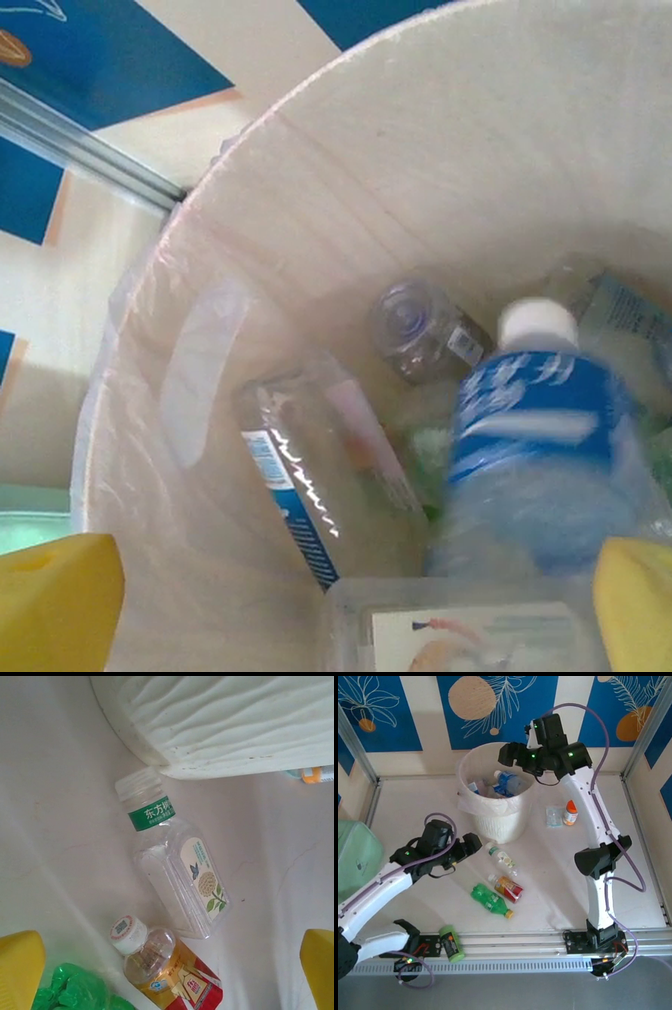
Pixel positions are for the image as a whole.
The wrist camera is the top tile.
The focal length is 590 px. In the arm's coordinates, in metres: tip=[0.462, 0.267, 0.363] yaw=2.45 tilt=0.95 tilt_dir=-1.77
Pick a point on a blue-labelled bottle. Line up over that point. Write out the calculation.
Blue-labelled bottle: at (530, 445)
Spot straight below the gripper: (559, 560)
Gap right in the image: about -0.003 m
Gap up in the image: about 0.036 m
Image right, in the arm's axes = (cos(yaw), sin(yaw)) = (cos(2.45), sin(2.45)) = (-0.770, 0.638)
Image up, in the arm's axes = (-sin(yaw), cos(yaw)) = (-0.638, -0.770)
Move = gap right * image right + gap up * image up = -0.003 * (-0.770, 0.638) + 0.036 * (-0.638, -0.770) = (-0.021, -0.030) m
New position = tip + move = (0.462, 0.267) + (-0.021, -0.030) = (0.441, 0.237) m
Length of the move = sqrt((-0.021)^2 + (-0.030)^2) = 0.037 m
Lined up before the move (within 0.02 m)? 0.037 >= 0.02, so no
